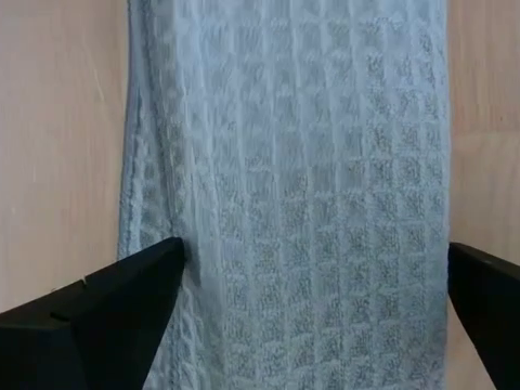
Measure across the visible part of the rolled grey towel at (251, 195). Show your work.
Actual size ≈ 10.4 cm
Edge pixels: (121, 195), (447, 195)
Size in pixels = 447 − 121 = 326 px
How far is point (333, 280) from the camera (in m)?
0.096
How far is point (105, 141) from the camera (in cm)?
12.5
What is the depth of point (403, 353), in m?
0.100
